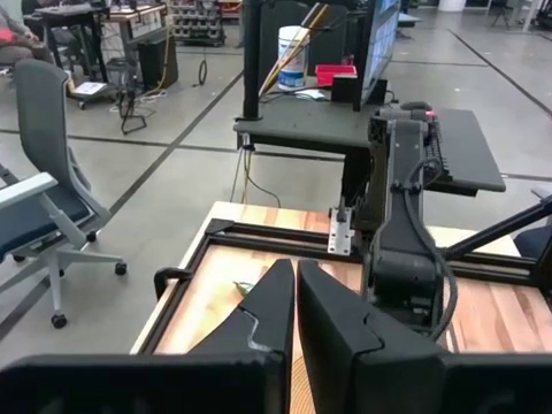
Estimate the camera's range to the spot at x=198, y=115. -> 12.5 ft
Which is closest to the camera between the spot at x=478, y=27 and the spot at x=358, y=306? -> the spot at x=358, y=306
Tell me how far it is between the spot at x=106, y=125 and the spot at x=362, y=137. -> 10.5 ft
How much deeper does the spot at x=362, y=137 sit in the image than the spot at x=199, y=270? -> 0.8 ft
depth of the spot at x=230, y=115 -> 12.4 ft
If I'm looking through this camera, how far away is the spot at x=106, y=125? -> 11.7 ft
The spot at x=198, y=115 from the spot at x=230, y=115, distance? -> 1.1 ft
how far apart the spot at x=478, y=27 and the spot at x=358, y=306 -> 26.8 ft
